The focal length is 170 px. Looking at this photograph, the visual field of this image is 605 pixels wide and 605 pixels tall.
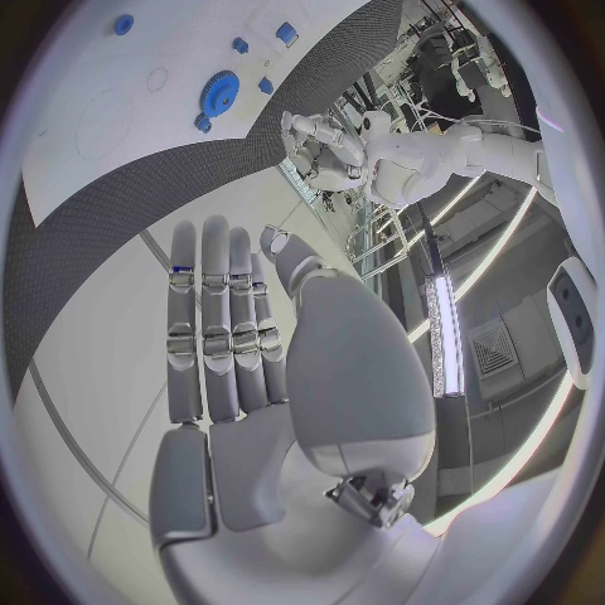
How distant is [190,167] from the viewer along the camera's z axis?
9.04 inches

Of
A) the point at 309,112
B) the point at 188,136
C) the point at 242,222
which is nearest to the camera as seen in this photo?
the point at 188,136

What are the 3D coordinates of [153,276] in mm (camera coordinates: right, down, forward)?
(-894, -132, 843)

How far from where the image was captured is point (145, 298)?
791 mm

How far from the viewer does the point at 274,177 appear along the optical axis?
1255 millimetres

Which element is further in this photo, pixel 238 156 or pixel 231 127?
pixel 238 156

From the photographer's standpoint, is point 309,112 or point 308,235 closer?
point 309,112

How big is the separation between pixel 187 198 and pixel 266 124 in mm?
222

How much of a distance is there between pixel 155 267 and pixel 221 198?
0.593m

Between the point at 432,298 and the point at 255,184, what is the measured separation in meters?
1.287

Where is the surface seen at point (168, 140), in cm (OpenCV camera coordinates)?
(-16.6, -16.8, 14.5)

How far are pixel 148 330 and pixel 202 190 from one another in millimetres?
872

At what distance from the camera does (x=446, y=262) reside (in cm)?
250.0

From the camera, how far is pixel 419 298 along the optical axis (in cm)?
235.5

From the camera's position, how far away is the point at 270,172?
4.017ft

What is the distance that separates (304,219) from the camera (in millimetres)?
1348

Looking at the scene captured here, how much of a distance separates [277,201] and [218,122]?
1.141 m

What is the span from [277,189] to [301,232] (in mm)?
346

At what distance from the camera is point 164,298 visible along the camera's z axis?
35.34 inches

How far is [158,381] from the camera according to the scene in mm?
776

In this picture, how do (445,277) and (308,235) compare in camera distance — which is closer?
(445,277)

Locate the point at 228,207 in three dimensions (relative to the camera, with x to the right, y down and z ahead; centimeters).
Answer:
(-48.6, -55.1, 110.3)

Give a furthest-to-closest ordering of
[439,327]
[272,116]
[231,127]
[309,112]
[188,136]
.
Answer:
[439,327] > [309,112] > [272,116] > [231,127] > [188,136]
